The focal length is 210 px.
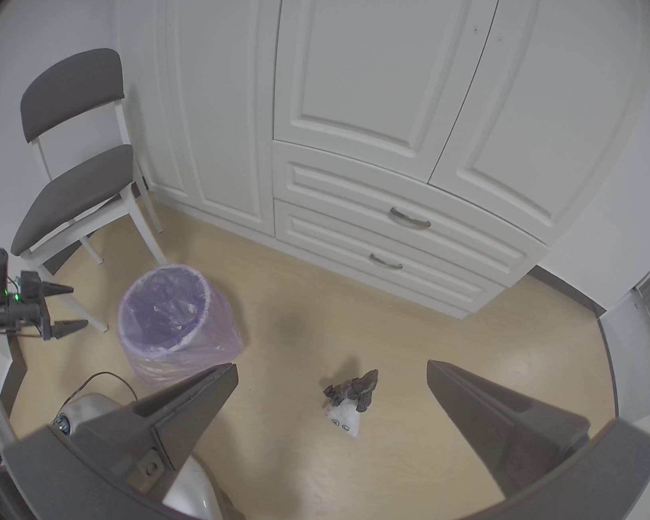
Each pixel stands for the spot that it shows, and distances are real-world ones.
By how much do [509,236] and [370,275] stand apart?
0.456 meters

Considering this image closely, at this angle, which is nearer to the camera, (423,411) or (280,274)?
(423,411)

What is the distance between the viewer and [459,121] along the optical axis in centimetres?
31.4

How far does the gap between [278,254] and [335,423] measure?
616mm

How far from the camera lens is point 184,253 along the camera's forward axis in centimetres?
75.5

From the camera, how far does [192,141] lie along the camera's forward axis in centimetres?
56.8

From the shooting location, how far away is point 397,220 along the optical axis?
1.718 ft

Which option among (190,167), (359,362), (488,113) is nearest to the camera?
(488,113)

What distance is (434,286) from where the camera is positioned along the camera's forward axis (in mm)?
645

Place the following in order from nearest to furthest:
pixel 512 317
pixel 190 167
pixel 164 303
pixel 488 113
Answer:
pixel 488 113 < pixel 164 303 < pixel 190 167 < pixel 512 317

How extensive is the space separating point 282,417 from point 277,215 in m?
0.607

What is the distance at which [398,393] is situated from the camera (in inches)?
20.98

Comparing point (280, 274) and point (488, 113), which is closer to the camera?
point (488, 113)

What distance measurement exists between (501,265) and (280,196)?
2.273 feet

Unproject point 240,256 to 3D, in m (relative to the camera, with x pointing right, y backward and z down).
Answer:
(-0.335, -0.790, -0.017)

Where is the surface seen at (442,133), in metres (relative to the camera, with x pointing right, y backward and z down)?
(0.238, -0.345, -0.256)

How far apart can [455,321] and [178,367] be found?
2.959ft

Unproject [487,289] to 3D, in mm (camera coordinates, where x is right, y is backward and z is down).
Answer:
(530, -561, 96)

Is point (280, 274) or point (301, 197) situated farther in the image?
point (280, 274)

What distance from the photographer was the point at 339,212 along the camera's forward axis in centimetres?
57.5

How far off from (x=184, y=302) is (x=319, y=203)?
46.5cm

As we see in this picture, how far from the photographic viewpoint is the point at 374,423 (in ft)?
1.546

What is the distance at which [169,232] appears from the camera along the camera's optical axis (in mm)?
812
